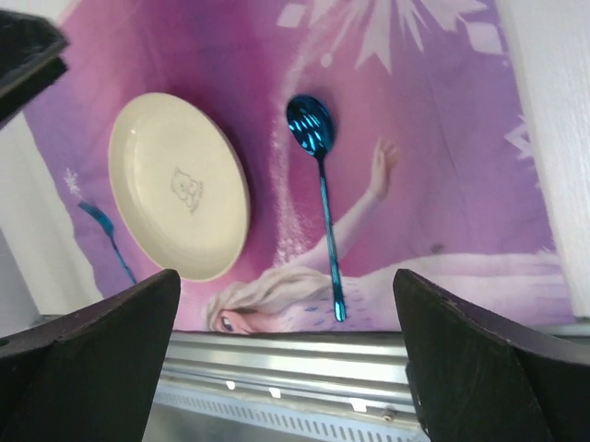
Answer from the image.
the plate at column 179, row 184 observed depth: 15 inches
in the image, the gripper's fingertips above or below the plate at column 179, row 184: below
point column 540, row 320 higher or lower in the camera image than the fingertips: lower
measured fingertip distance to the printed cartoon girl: 8 inches
